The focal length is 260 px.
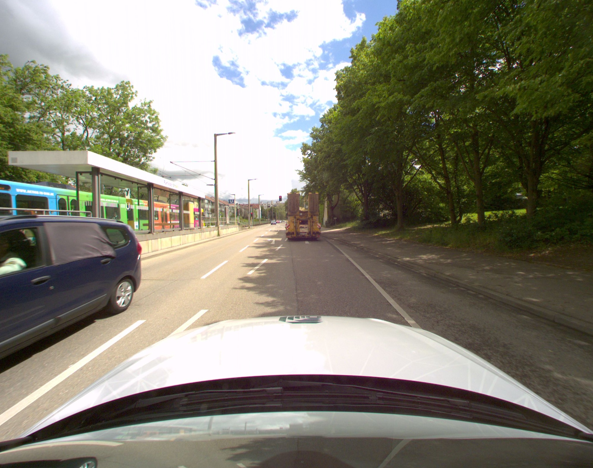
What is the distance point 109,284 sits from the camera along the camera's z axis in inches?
161

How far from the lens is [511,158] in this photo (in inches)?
609

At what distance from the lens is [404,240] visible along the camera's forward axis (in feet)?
48.6

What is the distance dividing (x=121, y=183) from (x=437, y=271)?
1303 cm

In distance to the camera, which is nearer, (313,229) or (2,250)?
(2,250)

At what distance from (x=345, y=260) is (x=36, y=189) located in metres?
14.7

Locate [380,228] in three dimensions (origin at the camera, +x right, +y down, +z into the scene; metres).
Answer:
(8.15, -0.58, 24.94)

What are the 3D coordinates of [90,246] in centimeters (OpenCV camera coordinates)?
(-311, 18, 393)

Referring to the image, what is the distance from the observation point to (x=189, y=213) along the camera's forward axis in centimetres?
1711

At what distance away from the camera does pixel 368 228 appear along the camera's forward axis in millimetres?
25706

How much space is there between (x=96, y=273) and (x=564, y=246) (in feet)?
36.6

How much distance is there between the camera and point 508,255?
8.16 metres

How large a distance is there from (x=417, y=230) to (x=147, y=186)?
1640 cm

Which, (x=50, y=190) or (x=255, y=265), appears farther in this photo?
(x=50, y=190)

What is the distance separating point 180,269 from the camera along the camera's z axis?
8240mm

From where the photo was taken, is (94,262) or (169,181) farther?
(169,181)

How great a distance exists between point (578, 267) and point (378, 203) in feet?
69.2

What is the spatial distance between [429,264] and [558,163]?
577 inches

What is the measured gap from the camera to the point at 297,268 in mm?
8331

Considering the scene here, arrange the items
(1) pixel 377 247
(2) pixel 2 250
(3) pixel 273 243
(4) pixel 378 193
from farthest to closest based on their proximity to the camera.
(4) pixel 378 193 > (3) pixel 273 243 > (1) pixel 377 247 > (2) pixel 2 250

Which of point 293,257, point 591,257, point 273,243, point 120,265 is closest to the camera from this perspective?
point 120,265

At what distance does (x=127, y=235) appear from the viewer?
4740 millimetres

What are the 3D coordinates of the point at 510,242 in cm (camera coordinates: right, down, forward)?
(711, 27, 858)
